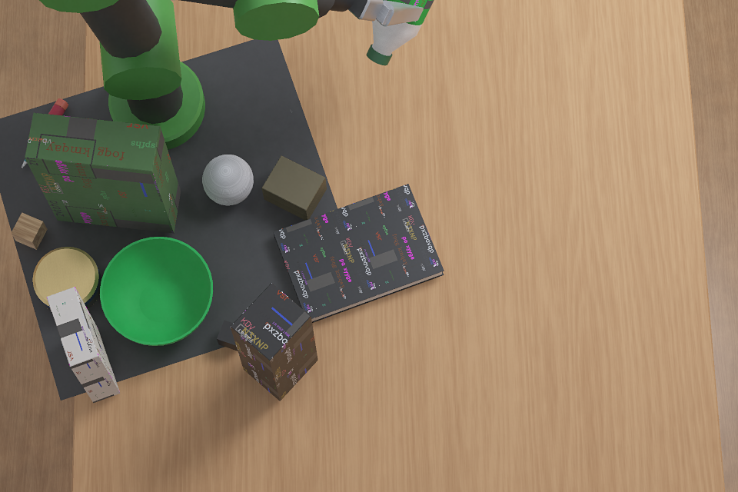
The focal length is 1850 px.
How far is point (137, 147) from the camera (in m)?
2.229
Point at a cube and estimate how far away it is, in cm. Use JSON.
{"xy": [29, 231], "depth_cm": 240.4}
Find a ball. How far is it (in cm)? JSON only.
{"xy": [227, 180], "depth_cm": 238.7}
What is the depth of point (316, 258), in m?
2.399
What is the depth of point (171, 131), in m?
2.442
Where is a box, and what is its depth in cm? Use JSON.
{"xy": [104, 172], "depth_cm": 224.3}
